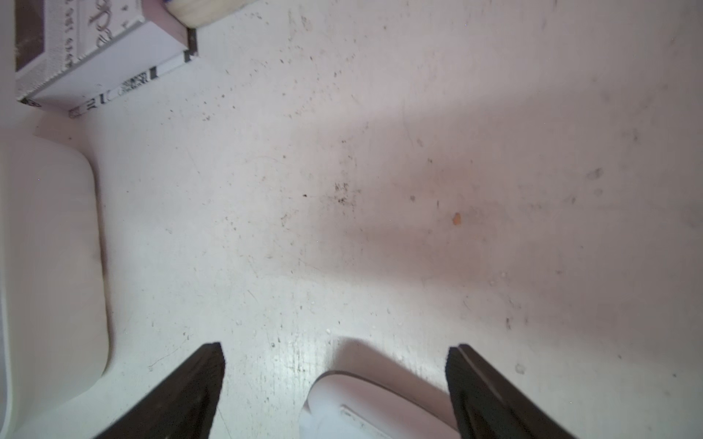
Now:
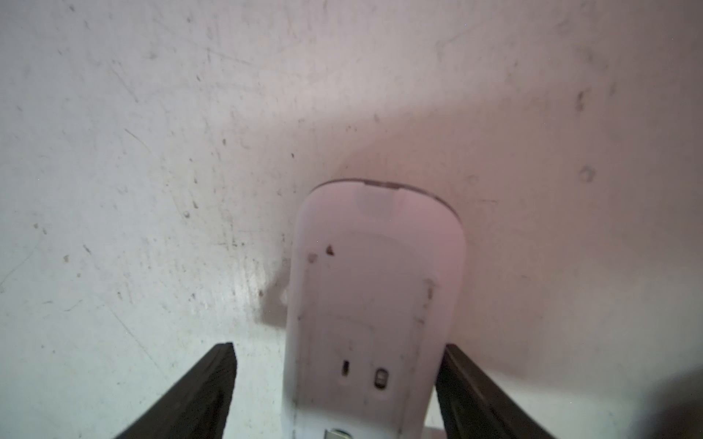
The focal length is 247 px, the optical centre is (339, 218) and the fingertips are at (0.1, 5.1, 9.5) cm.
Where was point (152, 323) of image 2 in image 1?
[238, 413]
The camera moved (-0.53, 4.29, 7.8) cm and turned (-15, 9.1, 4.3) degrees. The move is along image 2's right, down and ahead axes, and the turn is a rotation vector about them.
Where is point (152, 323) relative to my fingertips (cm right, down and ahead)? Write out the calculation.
Same point in image 1: (238, 413)
Lens distortion: small
With the camera's turn undone = (238, 413) rotated by (15, -9.1, -4.3) degrees = (221, 341)
Shift in x = 221 - 152 = 69 px
Pixels from centre = 221 - 339 = -118 px
Depth = (focal length × move right - pixels from centre × move ahead) / shift = (247 × (-0.53) - (-118) × 7.8) / 69 = (-130.91 - (-920.4)) / 69 = 789.49 / 69 = 11.4 cm
Right of the camera ≈ -8.6 cm
Down from the camera ≈ 4.5 cm
From the fingertips = (right, down, depth) - fingertips = (-8.6, 4.5, 11.4) - (0.1, 5.1, 9.5) = (-8.7, -0.6, 1.9) cm
Between the fingers? no
